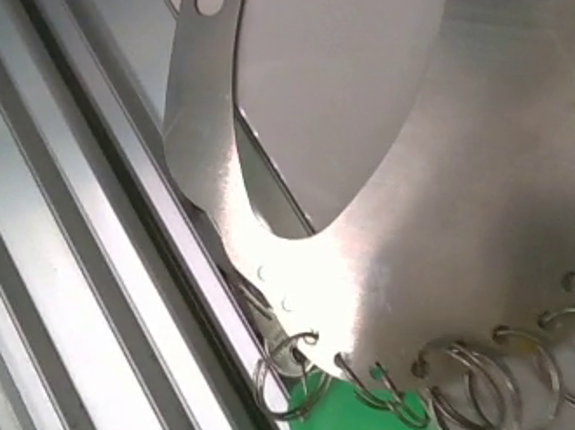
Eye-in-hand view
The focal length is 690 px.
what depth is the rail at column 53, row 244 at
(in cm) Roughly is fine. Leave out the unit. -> 20
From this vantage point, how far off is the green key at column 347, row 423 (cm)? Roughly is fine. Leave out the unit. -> 17
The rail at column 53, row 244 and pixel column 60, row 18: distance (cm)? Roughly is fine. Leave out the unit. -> 7
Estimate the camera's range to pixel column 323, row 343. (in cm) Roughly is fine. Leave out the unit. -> 17
